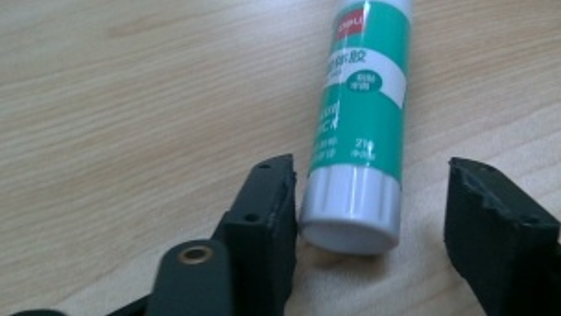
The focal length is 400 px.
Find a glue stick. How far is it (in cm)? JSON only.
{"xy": [349, 215], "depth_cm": 8.9}
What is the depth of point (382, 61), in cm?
10.8
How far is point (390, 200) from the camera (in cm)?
9.4
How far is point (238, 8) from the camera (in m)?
0.15
